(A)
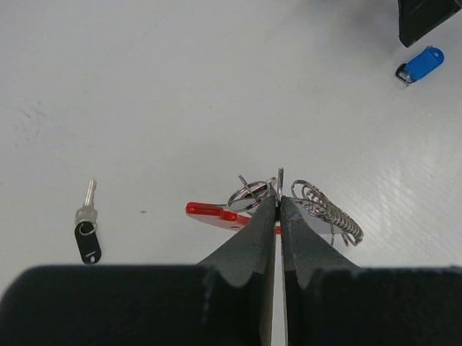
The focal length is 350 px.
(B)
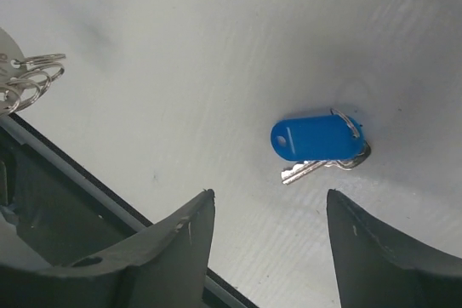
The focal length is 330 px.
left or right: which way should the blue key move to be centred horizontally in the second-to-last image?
Left

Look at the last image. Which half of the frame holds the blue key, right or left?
Right

